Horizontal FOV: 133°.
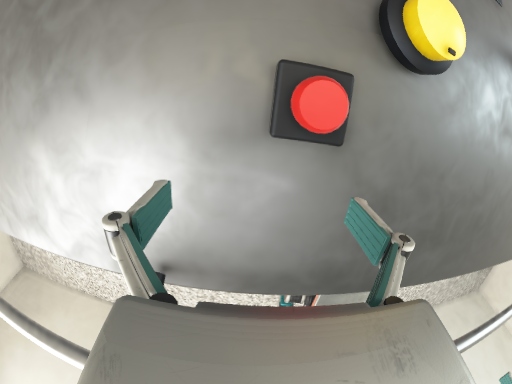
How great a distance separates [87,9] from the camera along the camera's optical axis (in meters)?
0.14

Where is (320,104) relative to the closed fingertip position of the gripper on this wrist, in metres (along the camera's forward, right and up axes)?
(-0.015, 0.045, 0.076)

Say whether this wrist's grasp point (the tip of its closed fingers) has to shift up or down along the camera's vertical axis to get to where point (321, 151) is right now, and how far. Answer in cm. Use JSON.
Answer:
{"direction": "up", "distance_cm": 5.1}

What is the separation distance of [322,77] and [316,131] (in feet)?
0.15

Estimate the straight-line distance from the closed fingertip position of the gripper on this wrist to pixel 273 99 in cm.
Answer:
9.3

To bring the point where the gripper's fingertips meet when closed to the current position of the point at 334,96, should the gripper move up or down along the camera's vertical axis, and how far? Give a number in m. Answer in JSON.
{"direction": "up", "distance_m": 0.083}

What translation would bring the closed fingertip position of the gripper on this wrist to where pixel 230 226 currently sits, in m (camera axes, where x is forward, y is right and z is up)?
(0.089, -0.036, -0.033)

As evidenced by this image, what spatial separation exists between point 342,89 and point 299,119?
44 mm

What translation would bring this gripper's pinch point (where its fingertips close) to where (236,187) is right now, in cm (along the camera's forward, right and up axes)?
(6.9, -2.6, 1.3)

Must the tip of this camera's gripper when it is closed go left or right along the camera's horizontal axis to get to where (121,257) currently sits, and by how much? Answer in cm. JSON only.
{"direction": "left", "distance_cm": 6.9}

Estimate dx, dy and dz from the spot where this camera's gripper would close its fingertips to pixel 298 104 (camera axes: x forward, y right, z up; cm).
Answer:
(-1.4, 2.7, 7.5)

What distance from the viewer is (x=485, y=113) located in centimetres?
19.5

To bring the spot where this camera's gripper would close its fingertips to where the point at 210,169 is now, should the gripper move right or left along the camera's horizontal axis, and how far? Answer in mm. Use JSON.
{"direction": "left", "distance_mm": 54}

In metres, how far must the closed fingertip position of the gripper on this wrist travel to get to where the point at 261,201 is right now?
0.08

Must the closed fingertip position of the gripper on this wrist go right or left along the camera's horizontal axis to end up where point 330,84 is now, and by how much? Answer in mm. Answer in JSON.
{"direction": "right", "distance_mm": 52}

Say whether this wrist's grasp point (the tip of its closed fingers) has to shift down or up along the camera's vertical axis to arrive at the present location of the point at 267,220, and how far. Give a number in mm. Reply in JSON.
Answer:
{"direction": "down", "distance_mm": 25}

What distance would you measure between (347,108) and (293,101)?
4.4 centimetres

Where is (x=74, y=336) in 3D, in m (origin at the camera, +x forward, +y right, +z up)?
(1.094, -1.487, -1.184)

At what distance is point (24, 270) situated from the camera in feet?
4.64

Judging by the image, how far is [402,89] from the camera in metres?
0.19
